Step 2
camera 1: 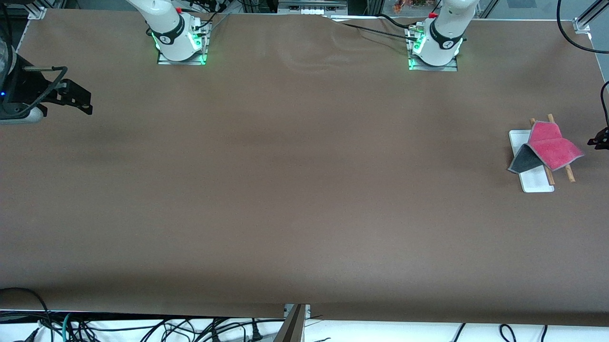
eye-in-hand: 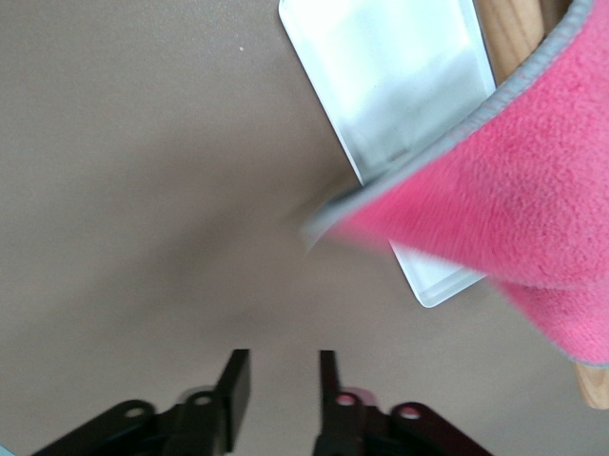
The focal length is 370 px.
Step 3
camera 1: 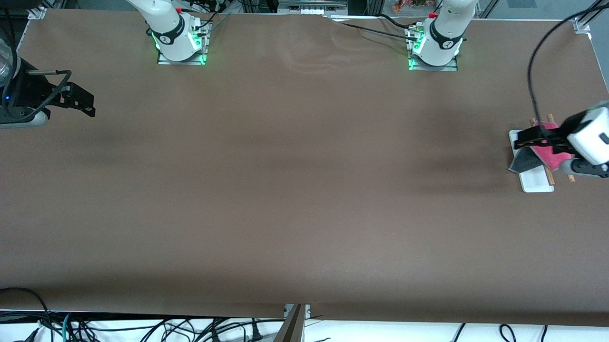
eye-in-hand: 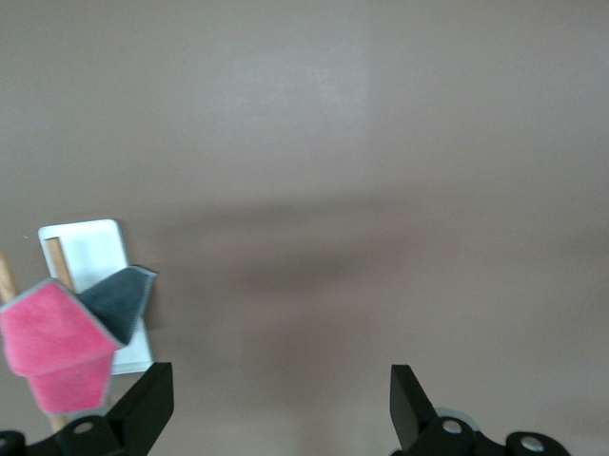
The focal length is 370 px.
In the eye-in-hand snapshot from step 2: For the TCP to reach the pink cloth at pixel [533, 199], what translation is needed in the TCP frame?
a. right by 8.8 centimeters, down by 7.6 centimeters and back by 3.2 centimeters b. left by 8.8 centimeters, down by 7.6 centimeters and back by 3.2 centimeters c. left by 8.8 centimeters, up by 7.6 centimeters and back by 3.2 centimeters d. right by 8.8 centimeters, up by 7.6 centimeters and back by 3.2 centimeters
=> d
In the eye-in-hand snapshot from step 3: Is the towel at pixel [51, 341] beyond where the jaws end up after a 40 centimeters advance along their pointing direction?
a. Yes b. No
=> b
